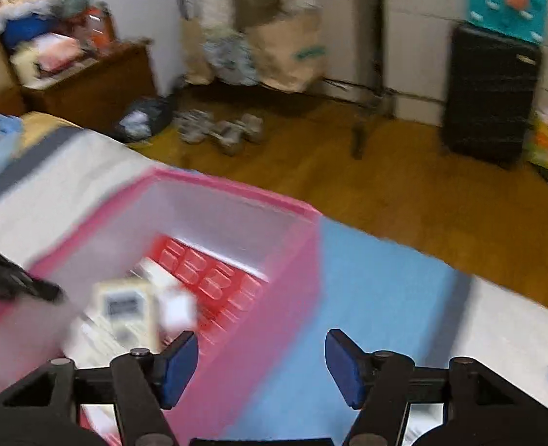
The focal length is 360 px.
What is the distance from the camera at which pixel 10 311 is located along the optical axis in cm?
26.5

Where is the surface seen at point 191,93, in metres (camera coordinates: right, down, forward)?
(-0.441, -0.718, 1.871)

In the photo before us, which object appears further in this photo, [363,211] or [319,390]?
[363,211]

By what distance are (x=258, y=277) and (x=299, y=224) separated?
0.293 feet

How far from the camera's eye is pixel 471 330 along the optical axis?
308 mm

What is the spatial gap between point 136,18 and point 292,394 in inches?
65.50

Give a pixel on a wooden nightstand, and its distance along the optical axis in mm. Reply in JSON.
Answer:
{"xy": [94, 80], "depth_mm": 1004}

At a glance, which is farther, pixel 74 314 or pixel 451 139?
pixel 451 139

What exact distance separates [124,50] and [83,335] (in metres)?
1.067

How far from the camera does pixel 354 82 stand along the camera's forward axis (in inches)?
63.50

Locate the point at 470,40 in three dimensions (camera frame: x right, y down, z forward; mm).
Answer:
(673, -643, 1001)

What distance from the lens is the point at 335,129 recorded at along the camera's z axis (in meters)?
1.507

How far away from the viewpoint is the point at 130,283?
0.316m

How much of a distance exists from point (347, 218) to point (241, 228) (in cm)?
77.5

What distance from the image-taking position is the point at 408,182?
3.967 feet

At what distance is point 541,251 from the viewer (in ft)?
3.046

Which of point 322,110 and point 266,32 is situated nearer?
point 266,32

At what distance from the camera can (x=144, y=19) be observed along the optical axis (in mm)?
1408
